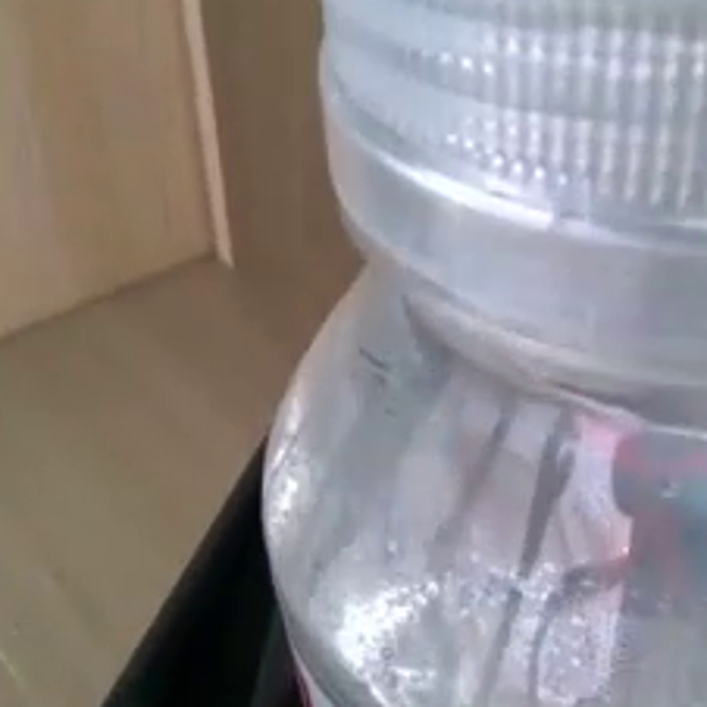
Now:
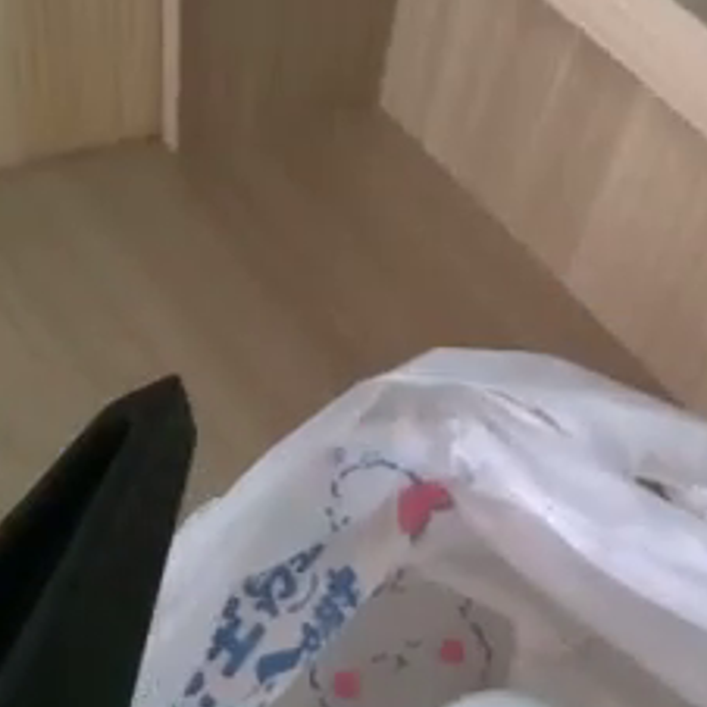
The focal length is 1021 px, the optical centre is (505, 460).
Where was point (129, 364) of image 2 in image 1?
[207, 498]
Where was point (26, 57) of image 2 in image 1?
[70, 196]
